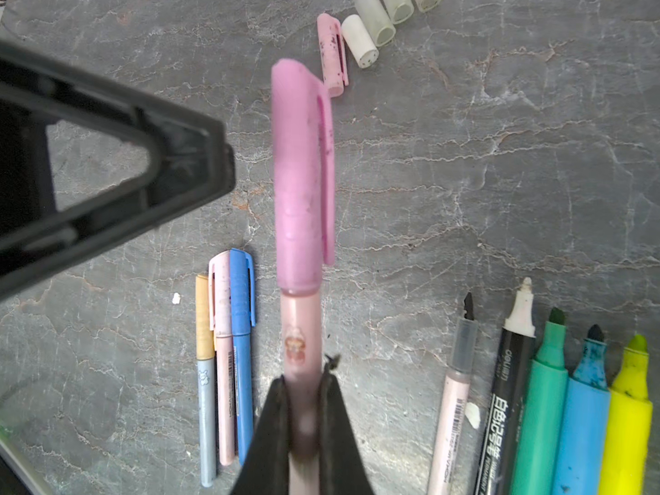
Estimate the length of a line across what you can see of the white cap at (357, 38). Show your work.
Actual size ≈ 3.5 cm
Opposite edges: (346, 17), (371, 64)
Apparent size = √((371 - 346)² + (64 - 17)²) = 53 px
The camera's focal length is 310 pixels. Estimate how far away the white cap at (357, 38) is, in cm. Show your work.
Depth = focal length · actual size / apparent size = 310 · 3.5 / 53 = 20.5 cm
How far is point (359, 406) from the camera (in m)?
0.192
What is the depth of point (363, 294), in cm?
20.0
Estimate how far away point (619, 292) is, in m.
0.153
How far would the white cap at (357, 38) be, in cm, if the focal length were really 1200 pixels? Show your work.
Depth = focal length · actual size / apparent size = 1200 · 3.5 / 53 = 79.2 cm
